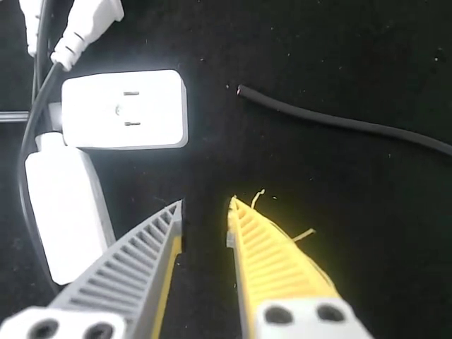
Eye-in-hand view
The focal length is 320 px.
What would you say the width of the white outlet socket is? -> about 0.030 metres
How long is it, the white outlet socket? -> about 0.050 metres
